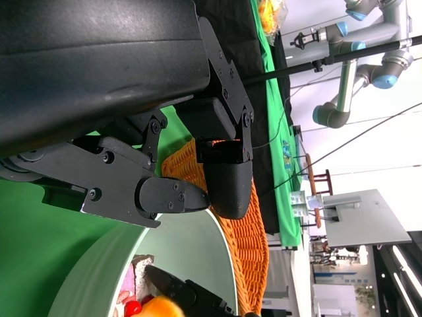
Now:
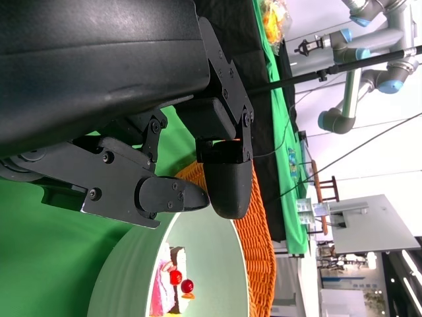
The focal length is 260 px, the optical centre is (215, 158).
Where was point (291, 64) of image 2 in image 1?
[287, 57]
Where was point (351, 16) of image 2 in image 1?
[347, 9]
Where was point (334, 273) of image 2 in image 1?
[326, 269]
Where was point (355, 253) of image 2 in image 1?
[347, 247]
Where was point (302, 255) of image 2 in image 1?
[295, 248]
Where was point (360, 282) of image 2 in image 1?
[351, 277]
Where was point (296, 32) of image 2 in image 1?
[292, 26]
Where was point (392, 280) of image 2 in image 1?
[383, 275]
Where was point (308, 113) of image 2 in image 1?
[303, 107]
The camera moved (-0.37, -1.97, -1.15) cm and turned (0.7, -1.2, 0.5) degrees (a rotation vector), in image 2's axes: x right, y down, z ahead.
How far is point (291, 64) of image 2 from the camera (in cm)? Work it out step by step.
Match in image 1: (287, 57)
Lens distortion: small
Without the rotation = (287, 57) rotated by (-0.7, 1.2, -0.5) degrees = (292, 59)
Shift in y = 59 - 64 = -5 px, too small to triangulate
Depth ≈ 155.0 cm
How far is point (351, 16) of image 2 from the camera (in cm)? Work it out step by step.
Match in image 1: (347, 9)
Lens distortion: small
Without the rotation = (347, 9) rotated by (-0.7, 1.2, -0.5) degrees = (352, 10)
Shift in y = 10 - 16 = -6 px, too small to triangulate
Depth ≈ 138.3 cm
